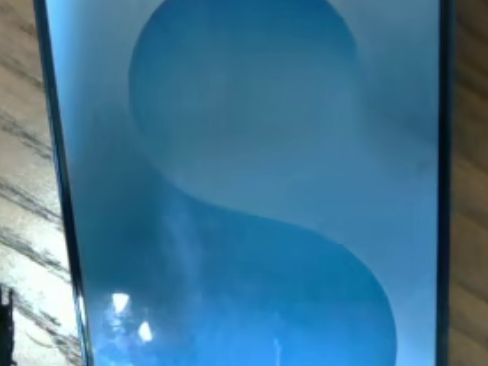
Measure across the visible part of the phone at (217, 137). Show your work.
True size: about 7.8 cm
Endpoints: (53, 137), (448, 137)
Size in the image = 448 - 53 = 395 px
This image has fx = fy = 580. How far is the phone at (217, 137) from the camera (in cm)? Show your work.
Distance = focal length * true size / size in the image = 580 * 7.8 / 395 = 11.5 cm
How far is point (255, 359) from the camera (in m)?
0.120
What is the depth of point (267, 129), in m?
0.111
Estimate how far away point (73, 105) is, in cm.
11.1
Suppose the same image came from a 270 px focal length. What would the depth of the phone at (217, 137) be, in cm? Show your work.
Distance = focal length * true size / size in the image = 270 * 7.8 / 395 = 5.3 cm
